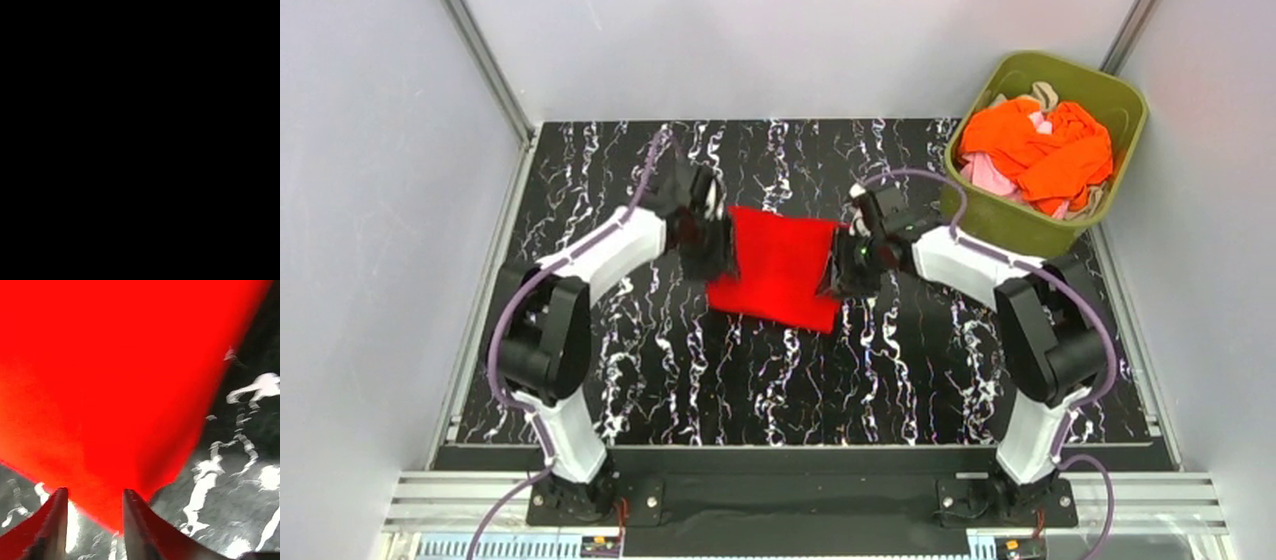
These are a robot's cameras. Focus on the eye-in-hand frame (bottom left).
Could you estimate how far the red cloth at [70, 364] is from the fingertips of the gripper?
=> ~6.5 cm
